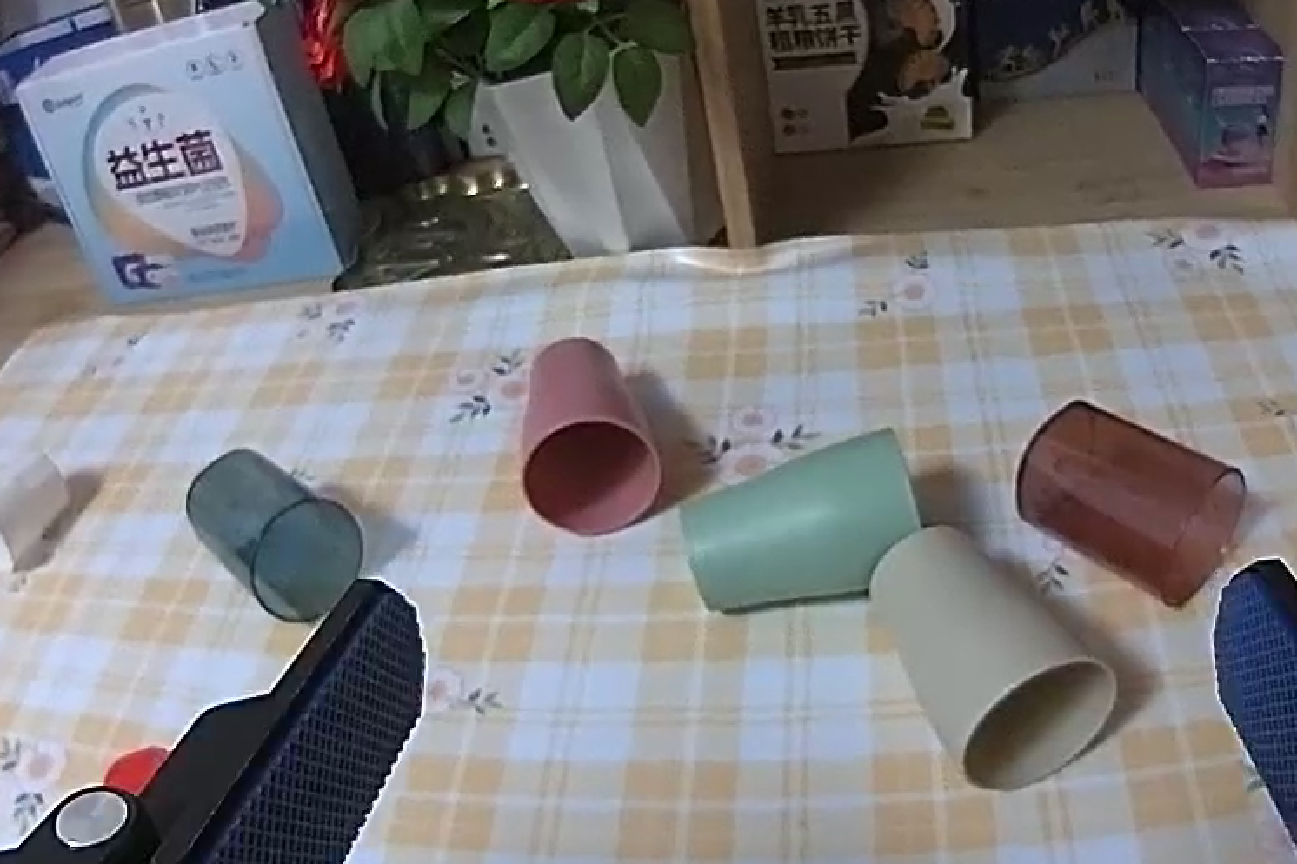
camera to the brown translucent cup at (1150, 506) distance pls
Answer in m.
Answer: 0.452 m or so.
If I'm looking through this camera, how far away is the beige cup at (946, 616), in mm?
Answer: Around 414 mm.
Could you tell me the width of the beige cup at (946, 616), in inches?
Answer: I'd put it at 2.4 in.
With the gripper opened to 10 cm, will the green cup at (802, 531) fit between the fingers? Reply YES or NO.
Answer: YES
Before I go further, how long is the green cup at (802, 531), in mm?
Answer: close to 104 mm
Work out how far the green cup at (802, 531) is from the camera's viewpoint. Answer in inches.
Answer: About 18.5 in from the camera.
